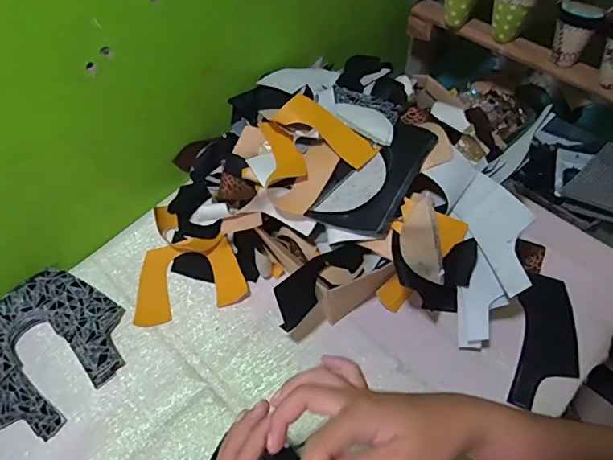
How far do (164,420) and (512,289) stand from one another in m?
0.437

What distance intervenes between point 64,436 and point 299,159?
17.41 inches

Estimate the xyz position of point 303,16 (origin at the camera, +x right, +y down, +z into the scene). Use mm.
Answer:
(-6, -349, 768)

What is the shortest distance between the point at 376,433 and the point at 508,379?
35.9cm

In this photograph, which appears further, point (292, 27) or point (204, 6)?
point (292, 27)

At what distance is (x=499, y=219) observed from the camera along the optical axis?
554 mm

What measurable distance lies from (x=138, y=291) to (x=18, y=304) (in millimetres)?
155

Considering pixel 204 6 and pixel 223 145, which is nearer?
pixel 204 6

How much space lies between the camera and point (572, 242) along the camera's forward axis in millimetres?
676

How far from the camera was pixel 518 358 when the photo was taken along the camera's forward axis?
0.609 m

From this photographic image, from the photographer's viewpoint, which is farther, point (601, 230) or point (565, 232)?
point (601, 230)

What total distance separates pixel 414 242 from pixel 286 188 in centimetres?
17.0

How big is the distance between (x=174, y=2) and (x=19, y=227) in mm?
351

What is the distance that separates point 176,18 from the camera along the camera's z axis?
1.944 ft

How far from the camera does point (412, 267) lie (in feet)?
1.849

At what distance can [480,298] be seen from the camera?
0.568 metres

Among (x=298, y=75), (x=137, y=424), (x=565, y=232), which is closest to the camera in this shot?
(x=137, y=424)

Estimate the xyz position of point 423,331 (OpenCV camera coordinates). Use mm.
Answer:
(152, 132, 633)

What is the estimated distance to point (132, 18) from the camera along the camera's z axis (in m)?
0.551

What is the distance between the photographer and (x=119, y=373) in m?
0.620

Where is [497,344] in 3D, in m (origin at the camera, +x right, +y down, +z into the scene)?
(0.243, 0.145, 0.620)

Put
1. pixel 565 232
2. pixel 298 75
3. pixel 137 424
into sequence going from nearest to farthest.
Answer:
pixel 137 424
pixel 565 232
pixel 298 75

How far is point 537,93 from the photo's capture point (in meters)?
1.060
